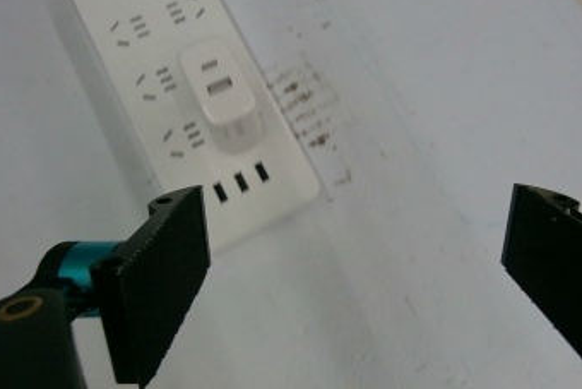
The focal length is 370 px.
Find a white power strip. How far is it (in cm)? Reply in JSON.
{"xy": [216, 139], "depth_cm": 22.8}
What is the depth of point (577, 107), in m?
0.30
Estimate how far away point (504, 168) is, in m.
0.28
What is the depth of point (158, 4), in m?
0.25
